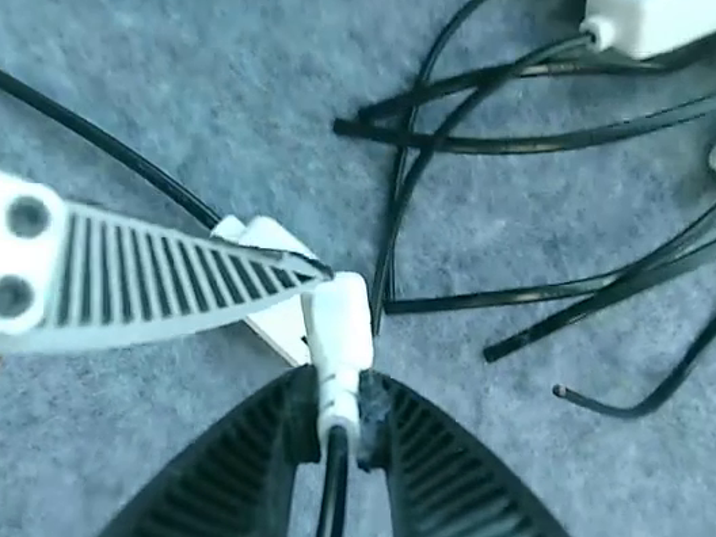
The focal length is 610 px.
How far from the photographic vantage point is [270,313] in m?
0.190

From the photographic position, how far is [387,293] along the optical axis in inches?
8.16

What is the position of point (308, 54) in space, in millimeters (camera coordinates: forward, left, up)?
(206, 16, 71)

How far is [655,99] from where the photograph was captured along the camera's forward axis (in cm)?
21.0

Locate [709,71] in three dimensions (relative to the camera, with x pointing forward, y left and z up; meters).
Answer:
(0.210, -0.123, 0.069)

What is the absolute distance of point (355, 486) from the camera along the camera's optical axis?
212 mm

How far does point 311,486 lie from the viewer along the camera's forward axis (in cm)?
21.1

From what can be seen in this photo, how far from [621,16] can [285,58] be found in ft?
0.350

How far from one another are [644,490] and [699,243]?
9.0 centimetres

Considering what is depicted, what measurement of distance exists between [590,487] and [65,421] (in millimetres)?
181

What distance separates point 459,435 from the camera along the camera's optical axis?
105 mm

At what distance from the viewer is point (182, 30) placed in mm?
204

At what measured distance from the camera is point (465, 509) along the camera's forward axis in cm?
8.9

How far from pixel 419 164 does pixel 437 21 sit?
50 mm
